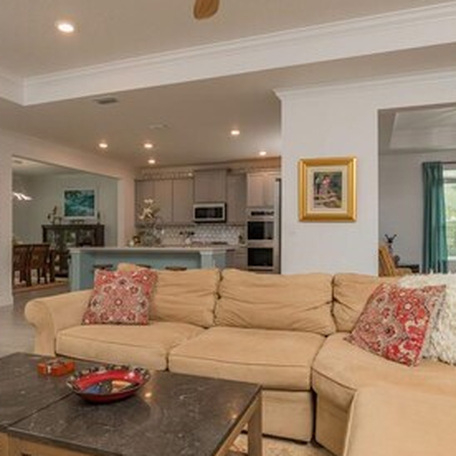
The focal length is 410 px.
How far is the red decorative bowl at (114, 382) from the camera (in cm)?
162.2
